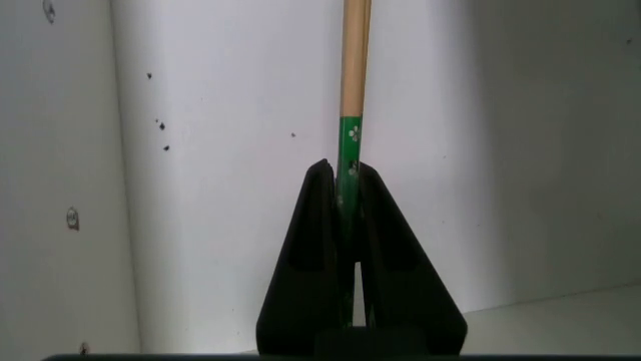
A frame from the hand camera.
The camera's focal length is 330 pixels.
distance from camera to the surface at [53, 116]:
0.148 m
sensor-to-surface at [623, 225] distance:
0.245 m
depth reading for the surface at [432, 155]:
0.235 m
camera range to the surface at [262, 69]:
0.229 m
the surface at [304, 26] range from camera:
0.233 m
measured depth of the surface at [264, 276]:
0.219 m
